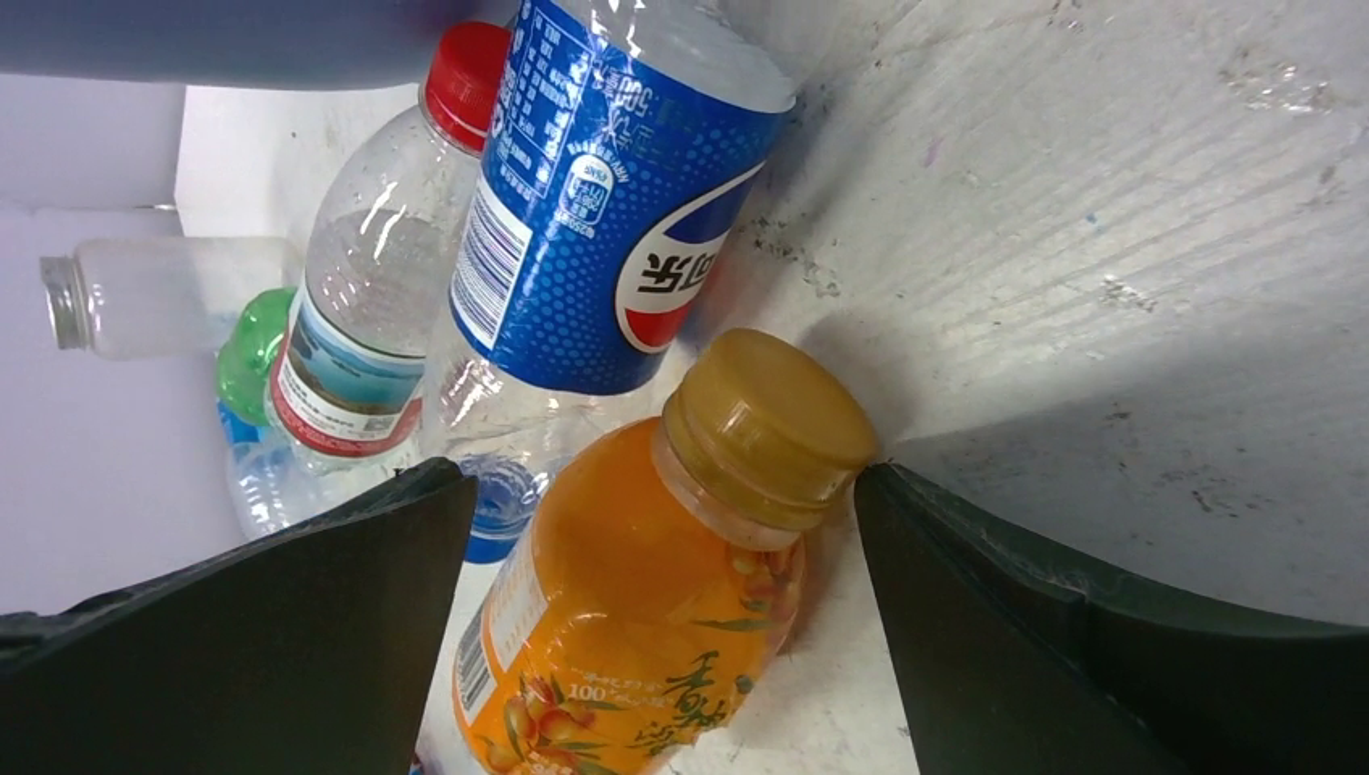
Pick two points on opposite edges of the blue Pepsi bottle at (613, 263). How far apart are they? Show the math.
Physical size ~ 5.2 cm
Edge pixels: (474, 194), (691, 302)
Size in pixels = sqrt((691 - 474)**2 + (302 - 194)**2) = 242 px
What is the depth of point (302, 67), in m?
0.191
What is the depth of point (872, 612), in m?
0.159
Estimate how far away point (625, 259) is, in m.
0.141
